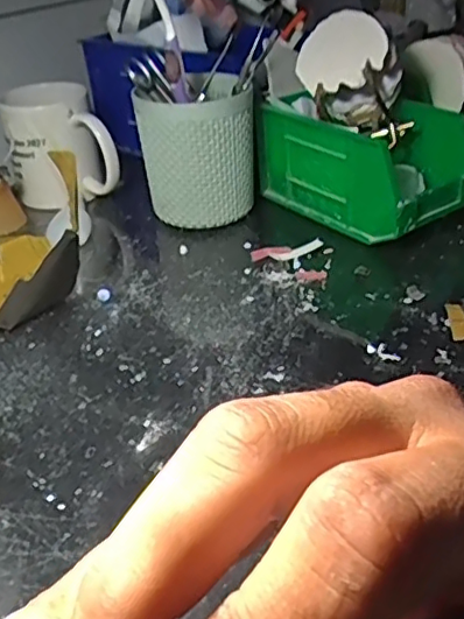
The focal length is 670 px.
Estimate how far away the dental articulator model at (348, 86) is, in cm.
53.7
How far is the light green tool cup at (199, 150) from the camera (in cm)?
58.2
